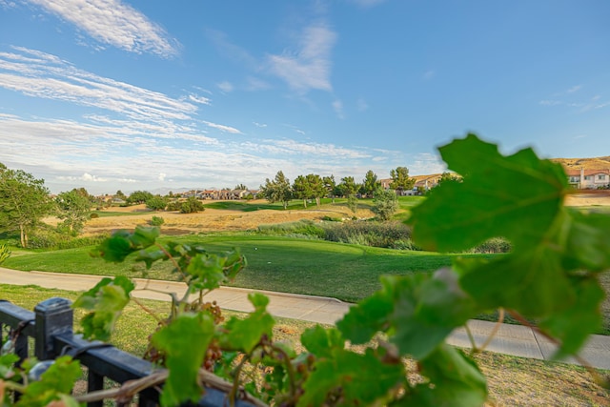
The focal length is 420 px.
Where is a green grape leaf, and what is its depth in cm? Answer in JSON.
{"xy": [489, 199], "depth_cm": 24.5}
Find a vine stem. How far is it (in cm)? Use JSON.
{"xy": [559, 343], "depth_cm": 24.3}
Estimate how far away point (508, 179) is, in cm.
24.4
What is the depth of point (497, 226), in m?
0.244
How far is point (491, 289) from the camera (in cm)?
24.3
